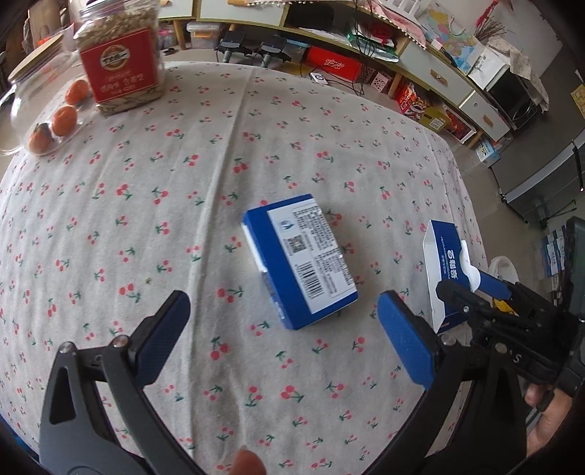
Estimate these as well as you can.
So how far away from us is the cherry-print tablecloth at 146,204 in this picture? Roughly 160 millimetres from the viewpoint.
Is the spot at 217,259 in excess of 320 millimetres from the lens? no
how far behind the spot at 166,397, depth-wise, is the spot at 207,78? Close to 121 millimetres.
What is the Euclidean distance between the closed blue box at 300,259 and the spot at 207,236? I'd say 71 millimetres.
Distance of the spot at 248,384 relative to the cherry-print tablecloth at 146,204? About 161 millimetres apart.
